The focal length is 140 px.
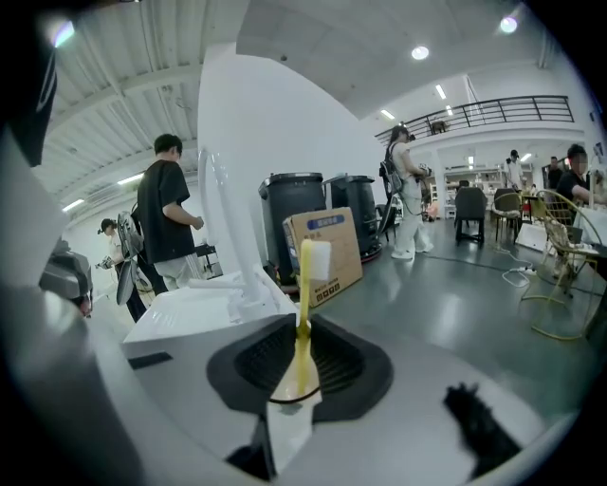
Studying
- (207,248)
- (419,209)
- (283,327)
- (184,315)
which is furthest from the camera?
(207,248)

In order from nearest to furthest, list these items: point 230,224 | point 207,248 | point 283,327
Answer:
point 283,327 < point 230,224 < point 207,248

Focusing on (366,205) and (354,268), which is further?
(366,205)

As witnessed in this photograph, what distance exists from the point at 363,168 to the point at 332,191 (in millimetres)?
1231

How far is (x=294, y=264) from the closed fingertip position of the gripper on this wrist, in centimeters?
93.8

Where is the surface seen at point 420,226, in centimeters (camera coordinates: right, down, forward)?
(142.3, -20.0, 148.1)

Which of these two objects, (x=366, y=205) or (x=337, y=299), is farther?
(x=366, y=205)

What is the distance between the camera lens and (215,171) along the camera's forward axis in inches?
5.70

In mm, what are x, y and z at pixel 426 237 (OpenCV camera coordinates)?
(1574, -62, 1535)

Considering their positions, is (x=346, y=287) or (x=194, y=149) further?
(x=194, y=149)

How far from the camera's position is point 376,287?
115.6 centimetres

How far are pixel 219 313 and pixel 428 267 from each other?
71.68 inches

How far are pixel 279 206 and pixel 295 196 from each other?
0.155 metres

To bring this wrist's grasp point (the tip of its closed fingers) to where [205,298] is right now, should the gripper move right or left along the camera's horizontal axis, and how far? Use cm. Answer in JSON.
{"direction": "left", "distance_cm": 33.6}

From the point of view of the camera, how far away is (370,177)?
4.987 ft

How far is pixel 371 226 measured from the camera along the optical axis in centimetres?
164.2

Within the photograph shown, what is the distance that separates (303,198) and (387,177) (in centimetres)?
97.0

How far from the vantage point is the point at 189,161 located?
8.624 ft

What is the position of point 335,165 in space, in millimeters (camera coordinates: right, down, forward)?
(418, -1072, 1831)

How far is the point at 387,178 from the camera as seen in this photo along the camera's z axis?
4.464 ft

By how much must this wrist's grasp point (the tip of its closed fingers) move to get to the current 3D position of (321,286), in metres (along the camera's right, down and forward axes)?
(0.134, 0.279, 0.951)

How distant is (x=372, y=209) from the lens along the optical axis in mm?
1648

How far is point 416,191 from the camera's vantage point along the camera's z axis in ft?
4.086

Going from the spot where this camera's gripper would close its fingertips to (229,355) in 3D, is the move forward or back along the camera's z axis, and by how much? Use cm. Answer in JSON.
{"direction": "back", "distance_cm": 4.8}

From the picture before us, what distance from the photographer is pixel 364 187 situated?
1.557 metres

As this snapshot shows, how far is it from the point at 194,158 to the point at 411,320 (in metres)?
4.541

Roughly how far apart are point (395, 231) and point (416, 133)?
4522 millimetres
